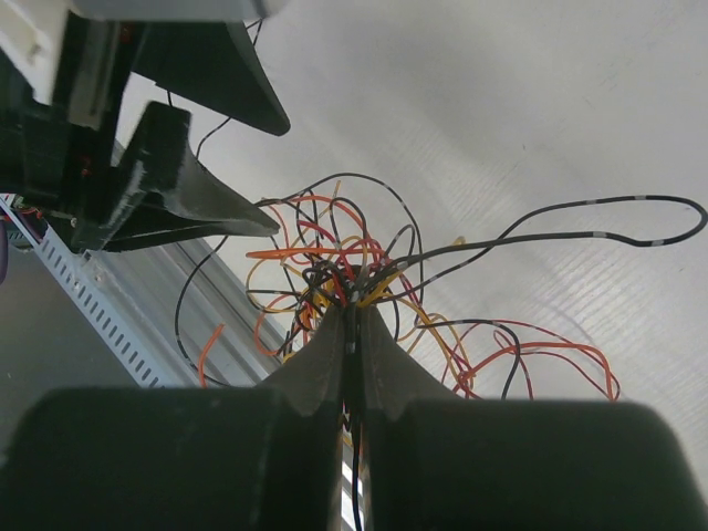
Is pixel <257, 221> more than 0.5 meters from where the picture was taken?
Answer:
no
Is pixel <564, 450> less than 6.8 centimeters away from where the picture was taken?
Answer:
yes
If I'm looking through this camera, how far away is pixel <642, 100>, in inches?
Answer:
Roughly 9.9 inches.
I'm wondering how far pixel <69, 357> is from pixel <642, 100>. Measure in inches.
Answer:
It's about 22.0 inches.
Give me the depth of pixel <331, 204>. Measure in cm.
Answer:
It's about 32.8 centimeters away.
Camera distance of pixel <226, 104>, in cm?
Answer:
Depth: 20.2 centimeters.
